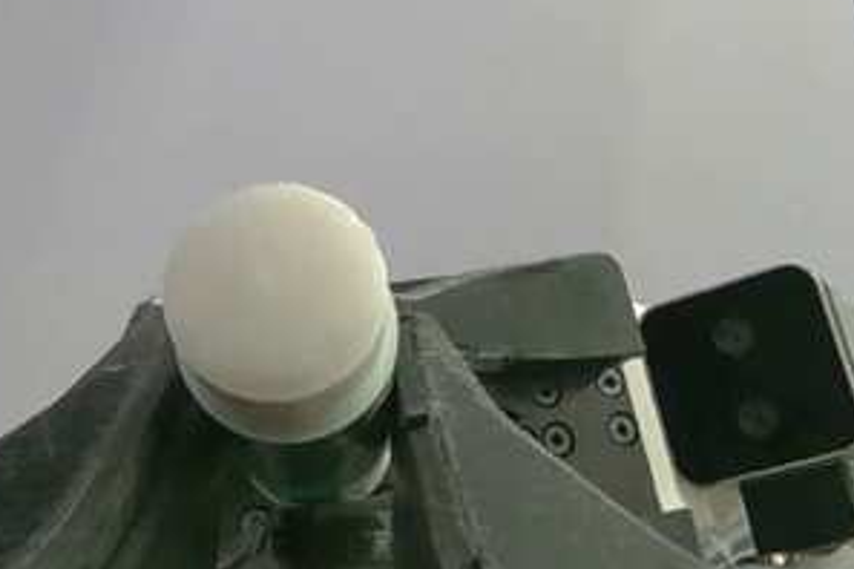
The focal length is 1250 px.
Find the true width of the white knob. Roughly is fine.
2cm
